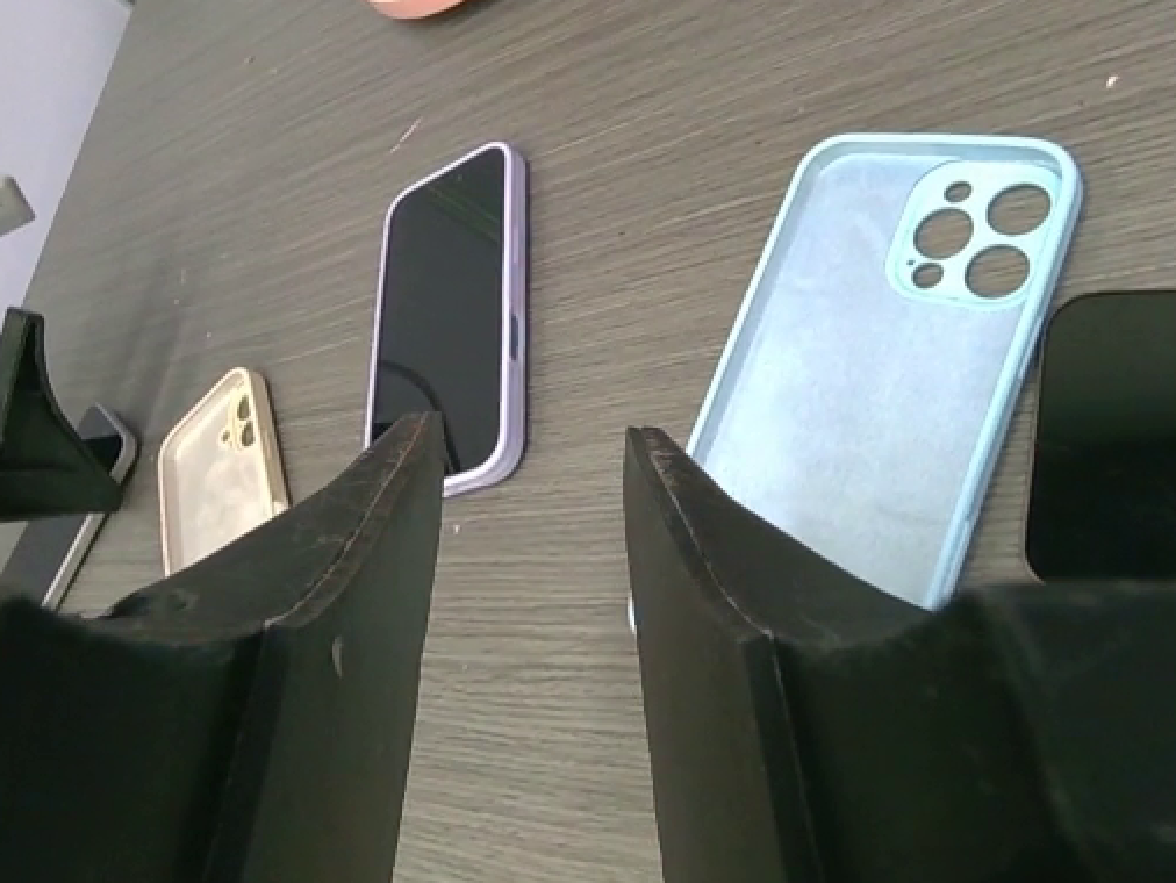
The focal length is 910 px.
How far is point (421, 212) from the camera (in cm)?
40.2
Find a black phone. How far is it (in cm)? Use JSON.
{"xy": [1158, 456], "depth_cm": 20.1}
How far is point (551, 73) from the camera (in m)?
0.402
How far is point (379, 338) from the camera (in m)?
0.386
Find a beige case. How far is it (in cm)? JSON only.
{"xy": [224, 486], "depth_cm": 43.4}
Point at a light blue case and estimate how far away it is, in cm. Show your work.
Position in the image: (854, 417)
Endpoints: (749, 294), (1019, 386)
Span in the image = sqrt((1019 - 749)^2 + (386 - 294)^2) = 285 px
Physical span ≈ 8.2 cm
Distance from the camera = focal length * physical span / span in the image = 910 * 8.2 / 285 = 26.2 cm
